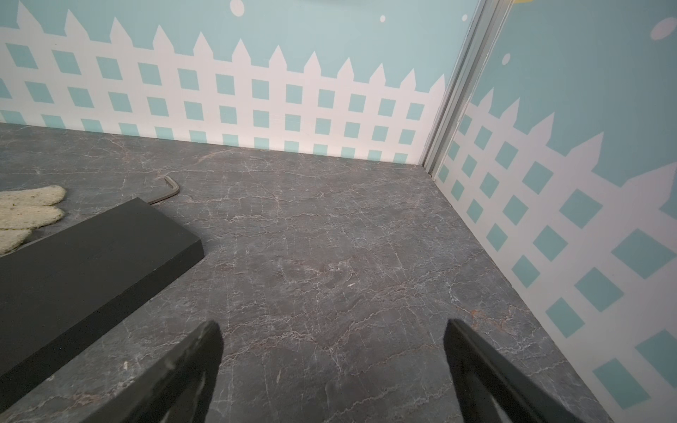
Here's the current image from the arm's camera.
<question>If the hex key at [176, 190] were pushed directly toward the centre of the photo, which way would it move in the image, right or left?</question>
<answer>right</answer>
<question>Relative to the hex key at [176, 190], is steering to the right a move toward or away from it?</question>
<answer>away from</answer>
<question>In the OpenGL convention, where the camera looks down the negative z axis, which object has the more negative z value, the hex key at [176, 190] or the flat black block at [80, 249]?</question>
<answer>the hex key</answer>
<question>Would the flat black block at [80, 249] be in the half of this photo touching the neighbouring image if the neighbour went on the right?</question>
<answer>no</answer>
